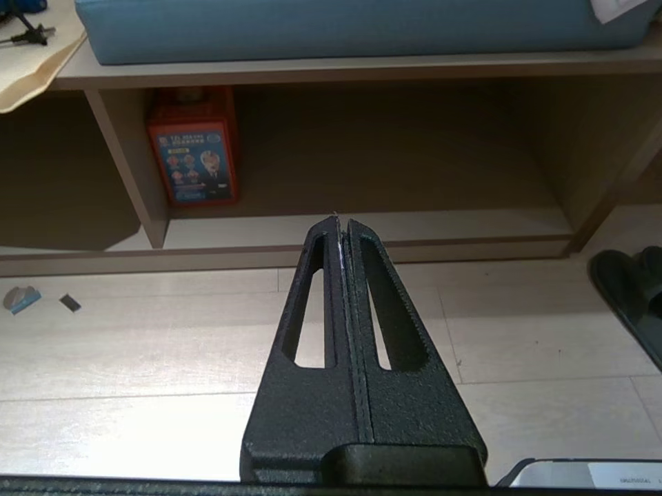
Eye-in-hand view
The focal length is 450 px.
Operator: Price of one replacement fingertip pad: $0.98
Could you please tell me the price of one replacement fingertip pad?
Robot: One replacement fingertip pad costs $0.98.
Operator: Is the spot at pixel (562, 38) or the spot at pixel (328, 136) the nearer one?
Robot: spot at pixel (562, 38)
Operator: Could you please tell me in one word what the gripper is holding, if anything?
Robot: Nothing
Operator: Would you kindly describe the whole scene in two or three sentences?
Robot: A black gripper reaches over a pale floor toward a low, open shelving unit with a blue cushion-like object on top. A red box with a blue label stands in one of the compartments, which is otherwise empty. Dark footwear sits on the floor at the right, and a few small scraps lie at the left.
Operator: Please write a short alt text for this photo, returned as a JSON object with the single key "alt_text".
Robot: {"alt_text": "Black gripper fingers pointing toward a low open shelf with a red box inside, above a pale tiled floor"}
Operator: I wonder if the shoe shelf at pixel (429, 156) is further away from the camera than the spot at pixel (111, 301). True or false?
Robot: true
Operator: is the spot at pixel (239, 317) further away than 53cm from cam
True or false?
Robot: true
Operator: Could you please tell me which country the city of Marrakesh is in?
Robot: Marrakesh is in Morocco.
